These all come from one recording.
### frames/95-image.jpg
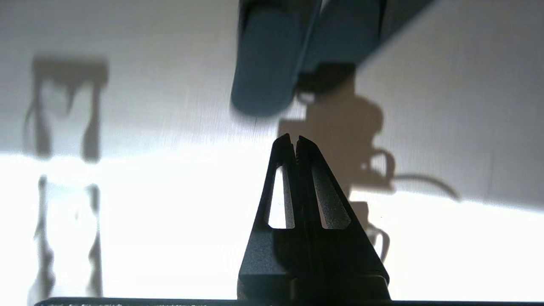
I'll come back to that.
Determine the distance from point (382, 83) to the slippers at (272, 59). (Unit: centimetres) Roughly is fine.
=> 14
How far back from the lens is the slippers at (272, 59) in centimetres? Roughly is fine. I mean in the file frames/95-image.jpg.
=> 34
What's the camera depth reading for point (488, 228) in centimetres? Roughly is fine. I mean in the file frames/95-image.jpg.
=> 35
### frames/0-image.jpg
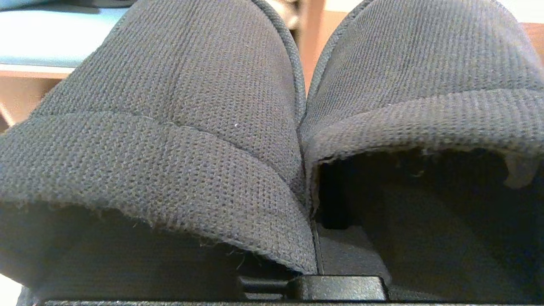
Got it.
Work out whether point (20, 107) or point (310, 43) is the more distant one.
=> point (20, 107)
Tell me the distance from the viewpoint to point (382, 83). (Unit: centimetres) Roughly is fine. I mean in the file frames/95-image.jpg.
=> 35
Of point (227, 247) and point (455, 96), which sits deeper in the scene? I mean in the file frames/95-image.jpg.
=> point (227, 247)
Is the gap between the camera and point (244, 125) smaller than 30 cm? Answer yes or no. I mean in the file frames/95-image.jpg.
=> no
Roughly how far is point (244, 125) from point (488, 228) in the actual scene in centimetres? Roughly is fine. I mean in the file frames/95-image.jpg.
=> 35
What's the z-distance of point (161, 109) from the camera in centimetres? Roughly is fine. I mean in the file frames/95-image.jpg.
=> 39
